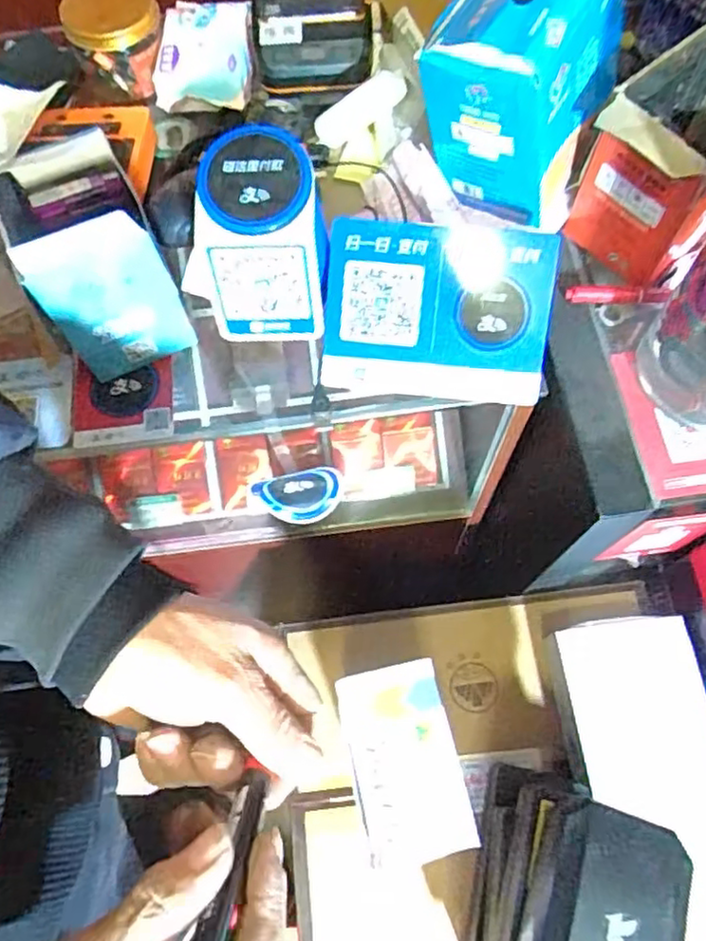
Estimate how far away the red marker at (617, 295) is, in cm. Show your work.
Edge pixels: (564, 295), (669, 295)
True span across the line of sight: about 8.1 cm
Apparent span = 669 - 564 = 105 px
Focal length: about 650 px
Depth = focal length * true span / apparent span = 650 * 8.1 / 105 = 50.1 cm
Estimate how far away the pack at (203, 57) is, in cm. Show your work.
Edge pixels: (204, 3), (204, 110)
True span across the line of sight: about 9.9 cm
Apparent span = 110 - 3 = 107 px
Depth = focal length * true span / apparent span = 650 * 9.9 / 107 = 60.1 cm
